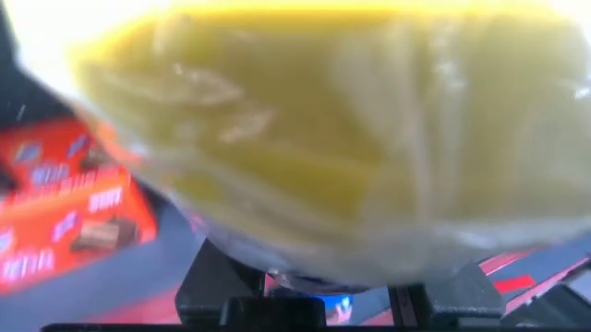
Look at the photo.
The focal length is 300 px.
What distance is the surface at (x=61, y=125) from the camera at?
43.3 cm
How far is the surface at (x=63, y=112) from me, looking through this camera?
46.8 cm
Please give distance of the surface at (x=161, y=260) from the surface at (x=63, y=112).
30.1 cm
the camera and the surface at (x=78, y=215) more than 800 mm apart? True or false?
false
